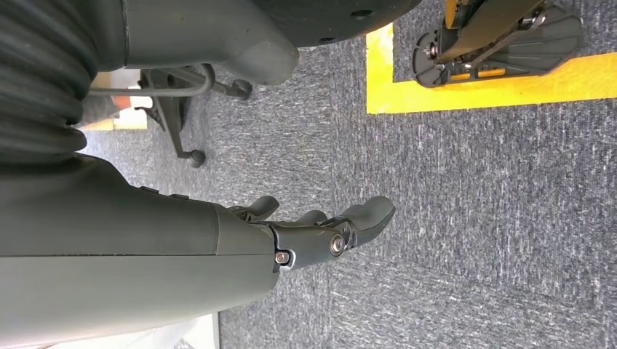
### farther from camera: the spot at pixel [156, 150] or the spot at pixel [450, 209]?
the spot at pixel [156, 150]

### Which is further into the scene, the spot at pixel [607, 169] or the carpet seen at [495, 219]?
the carpet seen at [495, 219]

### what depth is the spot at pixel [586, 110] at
583 millimeters

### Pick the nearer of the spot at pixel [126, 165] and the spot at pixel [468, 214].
the spot at pixel [468, 214]

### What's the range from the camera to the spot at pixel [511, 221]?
669 millimeters

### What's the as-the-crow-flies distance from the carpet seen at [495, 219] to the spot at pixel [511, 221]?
30 millimeters

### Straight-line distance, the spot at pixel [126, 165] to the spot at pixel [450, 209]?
1716 millimeters

